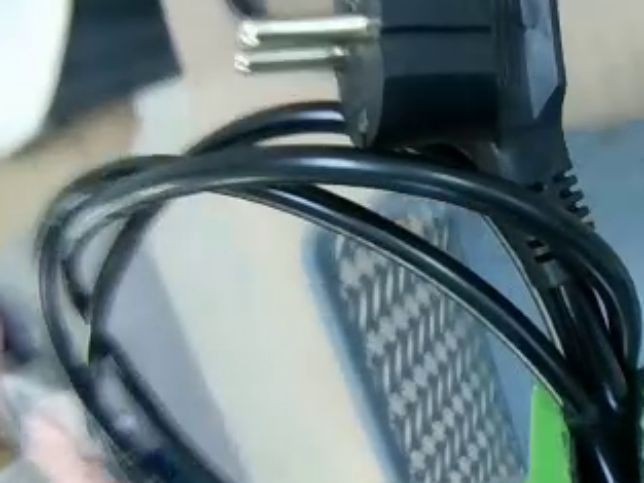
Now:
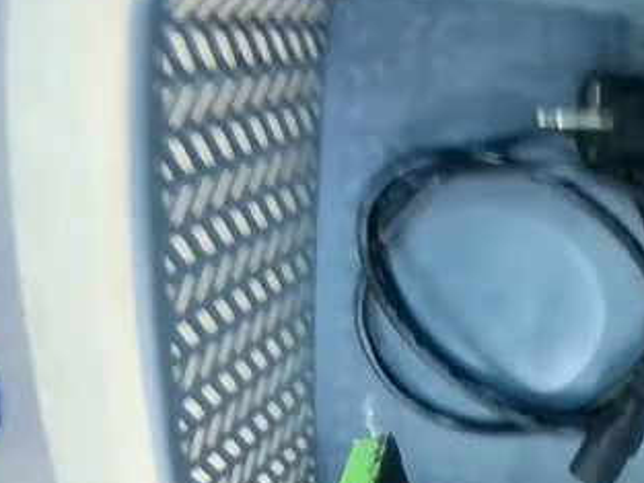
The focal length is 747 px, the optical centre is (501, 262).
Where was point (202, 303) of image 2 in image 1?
[418, 435]
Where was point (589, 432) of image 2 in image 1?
out of view
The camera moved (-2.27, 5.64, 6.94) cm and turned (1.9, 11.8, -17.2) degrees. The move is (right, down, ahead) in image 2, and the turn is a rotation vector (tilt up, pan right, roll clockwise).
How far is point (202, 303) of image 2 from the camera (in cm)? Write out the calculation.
Match in image 1: (418, 435)
Lens distortion: too large to triangulate
Depth by eye ≈ 28.2 cm
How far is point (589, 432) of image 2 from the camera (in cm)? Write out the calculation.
Match in image 1: out of view, so can't triangulate
Depth by eye ≈ 34.9 cm
